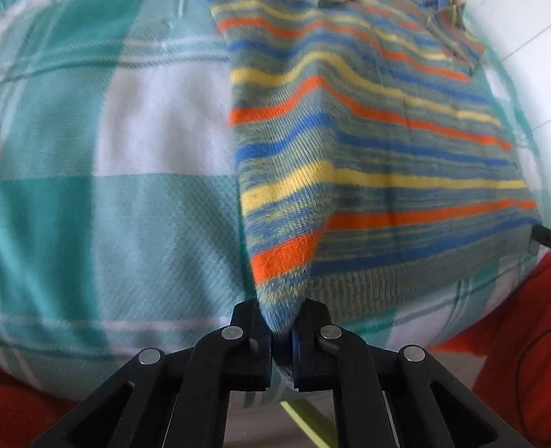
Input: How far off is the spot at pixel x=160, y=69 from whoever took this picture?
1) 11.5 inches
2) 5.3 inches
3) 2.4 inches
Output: 2) 5.3 inches
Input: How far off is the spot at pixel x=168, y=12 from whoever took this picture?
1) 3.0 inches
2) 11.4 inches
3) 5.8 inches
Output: 3) 5.8 inches
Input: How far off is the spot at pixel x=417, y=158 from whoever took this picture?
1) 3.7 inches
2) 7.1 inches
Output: 2) 7.1 inches
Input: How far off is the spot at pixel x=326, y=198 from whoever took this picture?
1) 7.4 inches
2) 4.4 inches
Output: 2) 4.4 inches
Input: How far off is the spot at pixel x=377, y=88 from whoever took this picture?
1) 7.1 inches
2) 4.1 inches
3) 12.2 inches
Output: 1) 7.1 inches
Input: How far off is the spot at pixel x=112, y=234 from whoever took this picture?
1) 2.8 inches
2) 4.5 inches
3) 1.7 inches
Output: 2) 4.5 inches
